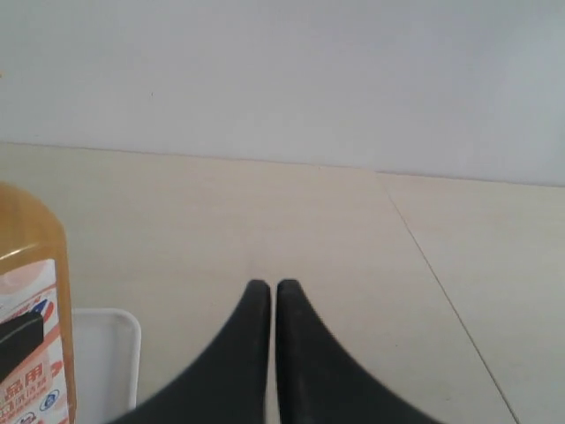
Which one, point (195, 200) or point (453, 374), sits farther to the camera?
point (195, 200)

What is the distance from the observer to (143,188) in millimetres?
613

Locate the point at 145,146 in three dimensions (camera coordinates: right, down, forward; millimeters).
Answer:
(-206, -74, 658)

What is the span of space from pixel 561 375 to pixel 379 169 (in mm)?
396

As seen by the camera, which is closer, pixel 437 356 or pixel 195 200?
pixel 437 356

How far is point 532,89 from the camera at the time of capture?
2.344 feet

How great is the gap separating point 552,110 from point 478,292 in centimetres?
37.5

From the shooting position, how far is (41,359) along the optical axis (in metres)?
0.234

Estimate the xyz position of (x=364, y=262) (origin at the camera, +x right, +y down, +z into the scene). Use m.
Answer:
(0.111, 0.091, 0.588)

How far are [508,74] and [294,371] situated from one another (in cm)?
73.9

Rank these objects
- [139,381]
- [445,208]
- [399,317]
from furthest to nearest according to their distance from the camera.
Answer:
[445,208], [399,317], [139,381]

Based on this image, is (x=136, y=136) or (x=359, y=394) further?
(x=136, y=136)

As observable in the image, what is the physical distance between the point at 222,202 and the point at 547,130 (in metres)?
0.588

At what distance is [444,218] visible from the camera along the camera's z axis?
0.710 m

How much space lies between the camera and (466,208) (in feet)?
2.452

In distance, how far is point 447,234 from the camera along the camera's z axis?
67.7 cm

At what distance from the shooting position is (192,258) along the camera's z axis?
530 mm

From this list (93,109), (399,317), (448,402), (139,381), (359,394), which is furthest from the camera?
(93,109)

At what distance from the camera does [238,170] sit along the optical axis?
2.284ft

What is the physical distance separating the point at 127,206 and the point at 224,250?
14.5cm

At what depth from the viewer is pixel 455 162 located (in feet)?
2.580

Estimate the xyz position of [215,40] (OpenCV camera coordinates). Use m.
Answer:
(-0.085, -0.201, 0.567)

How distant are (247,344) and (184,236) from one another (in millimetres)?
489
